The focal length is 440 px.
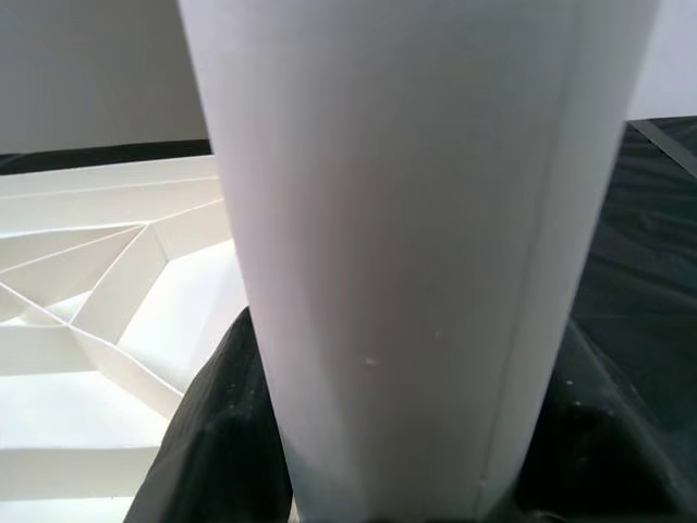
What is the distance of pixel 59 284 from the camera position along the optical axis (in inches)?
10.80

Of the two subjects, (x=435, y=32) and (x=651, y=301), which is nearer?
(x=435, y=32)

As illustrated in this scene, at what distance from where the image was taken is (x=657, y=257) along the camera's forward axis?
0.279 meters

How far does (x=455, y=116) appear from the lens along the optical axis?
0.140ft

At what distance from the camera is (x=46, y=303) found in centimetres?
26.8

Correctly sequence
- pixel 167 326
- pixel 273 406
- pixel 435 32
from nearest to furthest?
pixel 435 32 < pixel 273 406 < pixel 167 326

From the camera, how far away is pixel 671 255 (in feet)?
0.919

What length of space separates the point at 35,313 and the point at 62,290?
0.022 m

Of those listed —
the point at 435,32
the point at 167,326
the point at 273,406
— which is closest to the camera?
the point at 435,32

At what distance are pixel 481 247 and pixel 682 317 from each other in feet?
0.823

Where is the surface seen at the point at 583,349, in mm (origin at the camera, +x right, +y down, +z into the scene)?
(34, 13, 64)

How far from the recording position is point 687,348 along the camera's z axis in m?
0.219

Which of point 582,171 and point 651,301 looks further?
point 651,301

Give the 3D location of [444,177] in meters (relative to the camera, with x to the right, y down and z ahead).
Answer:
(0.010, -0.008, 0.045)

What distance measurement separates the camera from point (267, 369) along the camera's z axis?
0.060 meters

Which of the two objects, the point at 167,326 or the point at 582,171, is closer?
the point at 582,171

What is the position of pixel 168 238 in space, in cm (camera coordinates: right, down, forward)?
(-12.1, -1.3, 29.4)

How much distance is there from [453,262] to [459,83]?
0.062 ft

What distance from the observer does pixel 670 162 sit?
0.407m

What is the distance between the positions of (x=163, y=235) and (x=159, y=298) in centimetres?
4.9

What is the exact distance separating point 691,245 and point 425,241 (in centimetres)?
32.2

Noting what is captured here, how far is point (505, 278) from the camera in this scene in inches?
2.05
